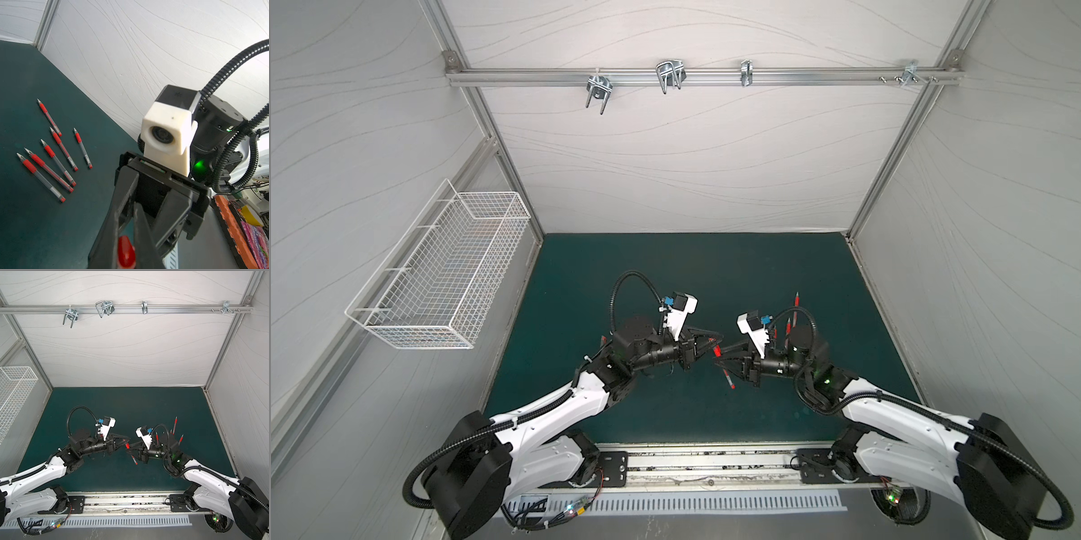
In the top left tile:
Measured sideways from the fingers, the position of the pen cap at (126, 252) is 0.001 m right.
